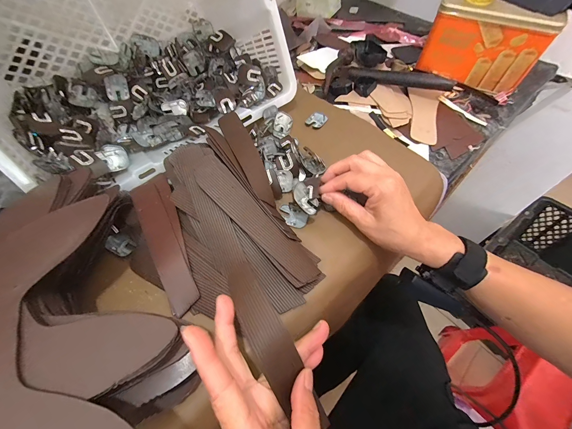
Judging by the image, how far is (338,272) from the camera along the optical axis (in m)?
0.312

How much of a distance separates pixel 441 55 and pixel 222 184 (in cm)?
50.4

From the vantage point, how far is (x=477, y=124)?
18.54 inches

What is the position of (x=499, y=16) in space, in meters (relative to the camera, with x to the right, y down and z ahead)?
(0.339, -0.314, 0.419)

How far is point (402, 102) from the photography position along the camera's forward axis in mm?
490

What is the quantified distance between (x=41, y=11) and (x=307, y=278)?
0.508 m

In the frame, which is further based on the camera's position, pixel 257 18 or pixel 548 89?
pixel 548 89

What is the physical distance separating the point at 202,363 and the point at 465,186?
97.6cm

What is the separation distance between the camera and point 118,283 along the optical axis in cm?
30.1

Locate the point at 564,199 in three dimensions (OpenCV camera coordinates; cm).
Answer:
(176.4, -9.4, 167.0)

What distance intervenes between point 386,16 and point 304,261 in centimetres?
77.4

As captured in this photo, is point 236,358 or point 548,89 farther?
point 548,89

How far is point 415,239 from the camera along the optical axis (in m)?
0.283

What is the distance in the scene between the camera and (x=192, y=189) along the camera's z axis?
304mm

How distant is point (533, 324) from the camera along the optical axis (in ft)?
0.870

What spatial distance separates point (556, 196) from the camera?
166.3 cm

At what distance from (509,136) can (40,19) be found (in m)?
1.005

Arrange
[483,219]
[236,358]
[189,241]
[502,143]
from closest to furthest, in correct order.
[236,358] → [189,241] → [502,143] → [483,219]

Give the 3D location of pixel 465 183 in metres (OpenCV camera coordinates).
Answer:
(0.594, -0.103, 0.876)

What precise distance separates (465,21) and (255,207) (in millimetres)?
481

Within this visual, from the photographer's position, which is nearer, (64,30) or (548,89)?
(64,30)

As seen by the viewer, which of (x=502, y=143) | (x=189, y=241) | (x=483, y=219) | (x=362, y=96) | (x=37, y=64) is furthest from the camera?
(x=483, y=219)

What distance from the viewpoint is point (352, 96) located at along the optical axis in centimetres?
50.6
